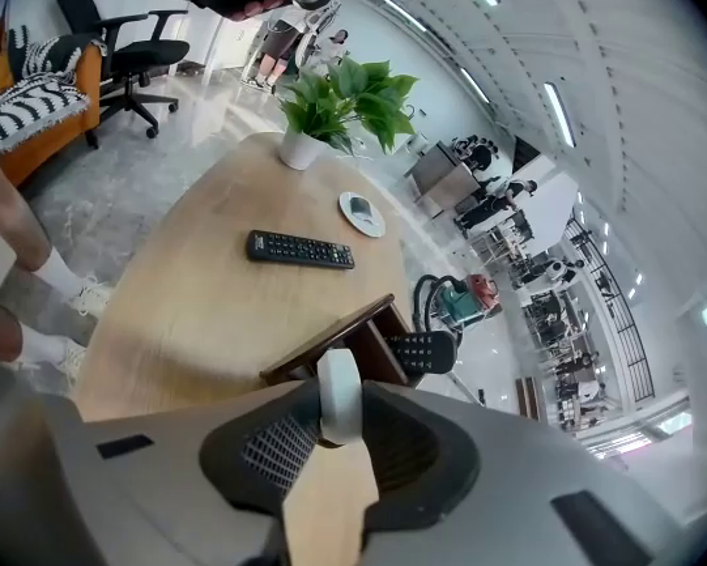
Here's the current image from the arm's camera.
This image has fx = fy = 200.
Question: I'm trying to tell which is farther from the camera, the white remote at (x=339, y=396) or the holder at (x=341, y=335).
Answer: The holder.

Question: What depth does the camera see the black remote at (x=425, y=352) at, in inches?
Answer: Around 8.0 inches.

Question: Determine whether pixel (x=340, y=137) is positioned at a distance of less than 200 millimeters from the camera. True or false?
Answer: False.

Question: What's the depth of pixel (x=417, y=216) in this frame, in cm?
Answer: Around 226.7 centimeters.

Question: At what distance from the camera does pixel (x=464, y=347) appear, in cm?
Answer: Around 157.8 centimeters.

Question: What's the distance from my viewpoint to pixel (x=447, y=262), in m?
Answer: Around 2.203 meters.

